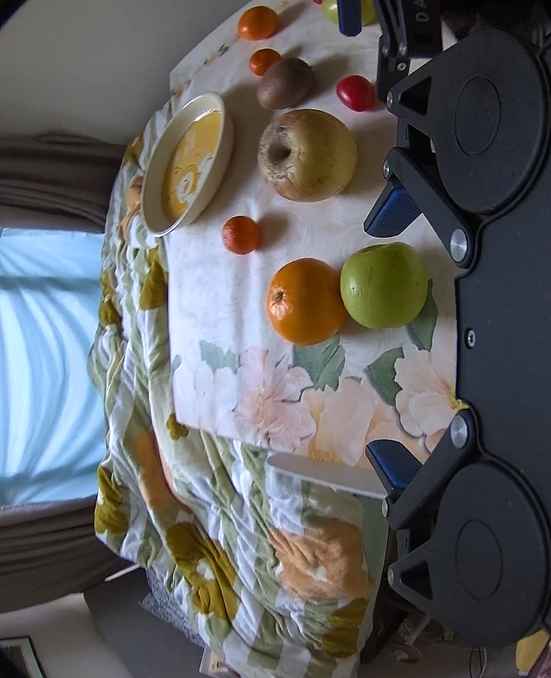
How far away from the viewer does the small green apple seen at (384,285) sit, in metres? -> 0.160 m
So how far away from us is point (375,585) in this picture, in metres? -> 0.512 m
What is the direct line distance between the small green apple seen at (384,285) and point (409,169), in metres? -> 0.085 m
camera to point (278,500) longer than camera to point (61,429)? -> Nope
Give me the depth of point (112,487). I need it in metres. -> 0.791 m
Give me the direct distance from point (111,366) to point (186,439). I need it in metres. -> 0.480 m
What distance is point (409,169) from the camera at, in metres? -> 0.078 m
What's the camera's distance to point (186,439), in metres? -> 0.669 m
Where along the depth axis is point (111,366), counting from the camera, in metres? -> 0.938 m
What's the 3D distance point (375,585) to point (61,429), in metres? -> 1.421 m
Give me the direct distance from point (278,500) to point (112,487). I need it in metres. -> 0.636 m
